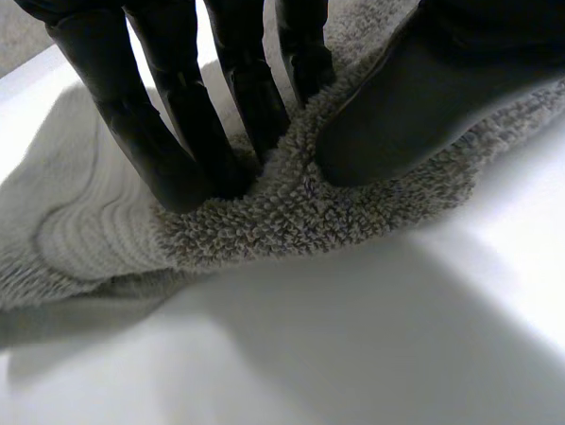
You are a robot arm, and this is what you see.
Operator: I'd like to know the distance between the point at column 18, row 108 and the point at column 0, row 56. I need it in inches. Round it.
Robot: 7 inches
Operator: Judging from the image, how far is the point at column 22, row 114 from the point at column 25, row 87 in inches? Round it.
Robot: 4 inches
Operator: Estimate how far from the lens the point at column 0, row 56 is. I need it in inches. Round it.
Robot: 22 inches
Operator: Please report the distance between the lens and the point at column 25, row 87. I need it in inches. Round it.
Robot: 20 inches
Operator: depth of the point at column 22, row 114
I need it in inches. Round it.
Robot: 17 inches
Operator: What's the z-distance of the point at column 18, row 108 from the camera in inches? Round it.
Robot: 18 inches
